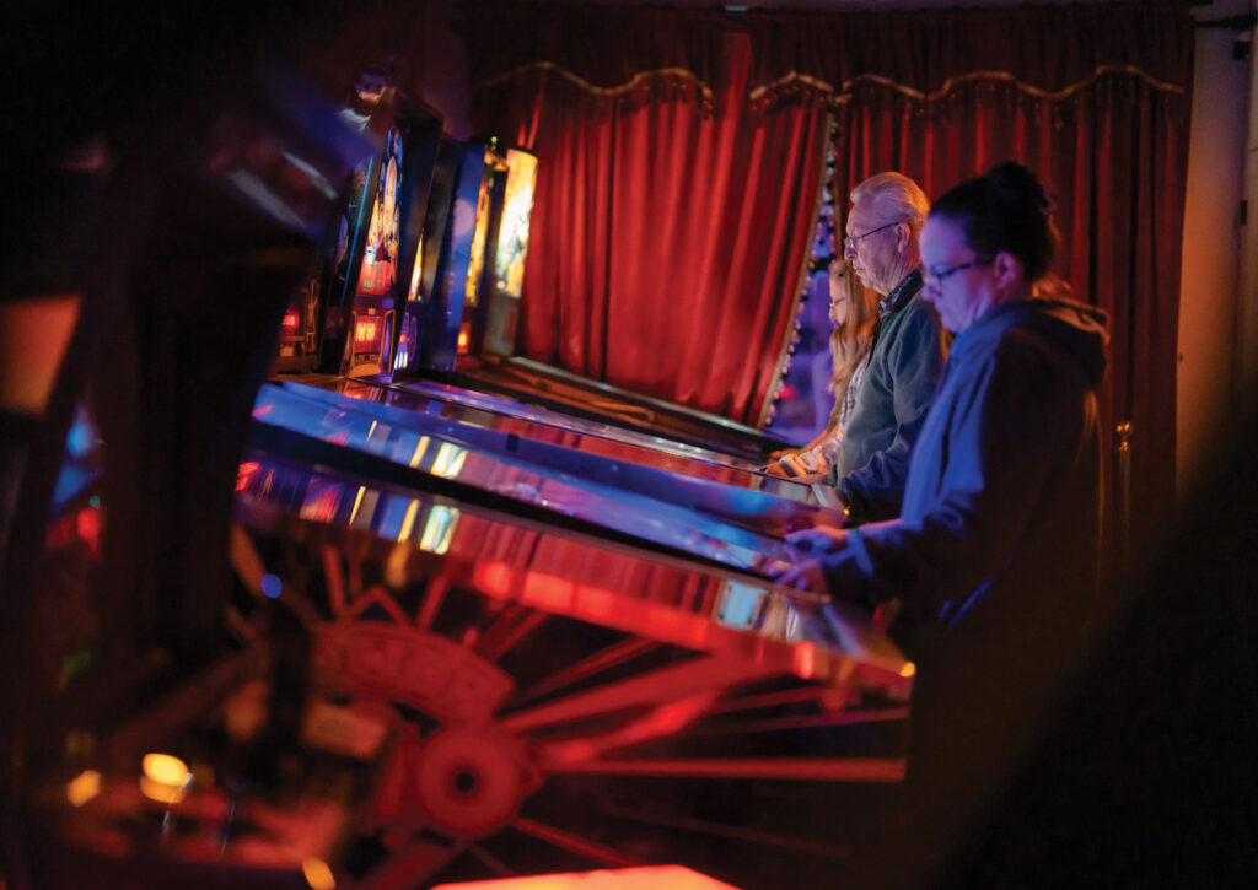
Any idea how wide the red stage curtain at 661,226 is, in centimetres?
137.2 cm

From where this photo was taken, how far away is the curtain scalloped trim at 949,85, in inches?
180.3 in

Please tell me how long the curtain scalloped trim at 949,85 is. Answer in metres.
1.839 m

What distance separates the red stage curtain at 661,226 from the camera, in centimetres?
490.8 cm

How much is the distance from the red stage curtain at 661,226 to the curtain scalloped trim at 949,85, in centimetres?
133.1 cm

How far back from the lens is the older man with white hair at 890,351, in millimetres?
2632 mm

